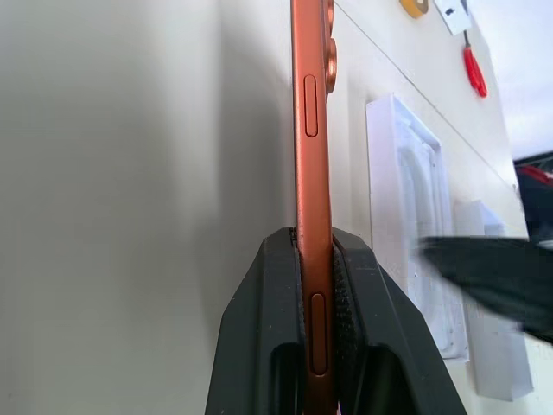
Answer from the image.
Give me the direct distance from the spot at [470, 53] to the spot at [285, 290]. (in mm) 635 millimeters
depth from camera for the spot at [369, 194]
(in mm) 225 millimeters
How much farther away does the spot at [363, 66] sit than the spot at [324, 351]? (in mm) 183 millimeters
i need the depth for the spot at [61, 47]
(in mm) 98 millimeters
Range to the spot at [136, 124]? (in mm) 109 millimeters
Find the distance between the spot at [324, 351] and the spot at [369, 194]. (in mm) 166 millimeters
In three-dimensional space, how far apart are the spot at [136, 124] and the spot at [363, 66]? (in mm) 199 millimeters
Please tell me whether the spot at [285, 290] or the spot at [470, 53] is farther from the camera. The spot at [470, 53]
